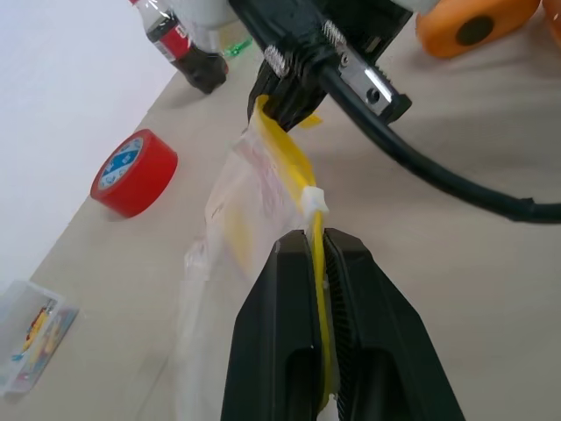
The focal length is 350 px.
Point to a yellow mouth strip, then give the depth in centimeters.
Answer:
(290, 156), 13.0 centimeters

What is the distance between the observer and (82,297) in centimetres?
39.9

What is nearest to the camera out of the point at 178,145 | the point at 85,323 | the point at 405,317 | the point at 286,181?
the point at 405,317

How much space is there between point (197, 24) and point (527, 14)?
0.723 feet

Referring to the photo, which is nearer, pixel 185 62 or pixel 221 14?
pixel 221 14

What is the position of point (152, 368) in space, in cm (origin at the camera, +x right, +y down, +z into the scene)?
(-9.8, 11.8, 26.2)

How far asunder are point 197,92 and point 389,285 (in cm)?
53.8

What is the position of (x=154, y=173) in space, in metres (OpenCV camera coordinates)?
(-0.152, -0.048, 0.416)

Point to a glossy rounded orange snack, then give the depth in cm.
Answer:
[473, 22], 22.9 cm

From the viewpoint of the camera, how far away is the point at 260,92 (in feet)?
0.555

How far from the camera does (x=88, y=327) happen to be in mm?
356

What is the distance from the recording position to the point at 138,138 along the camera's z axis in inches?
17.64

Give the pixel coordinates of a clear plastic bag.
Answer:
(236, 210)

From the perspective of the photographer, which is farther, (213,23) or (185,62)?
(185,62)

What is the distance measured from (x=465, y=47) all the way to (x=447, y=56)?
1.2cm

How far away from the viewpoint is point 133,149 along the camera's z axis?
17.24 inches

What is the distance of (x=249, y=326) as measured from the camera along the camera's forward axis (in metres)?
0.065

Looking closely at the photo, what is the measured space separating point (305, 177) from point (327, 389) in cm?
6.3

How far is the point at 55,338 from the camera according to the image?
14.58 inches

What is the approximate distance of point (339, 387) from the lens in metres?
0.068
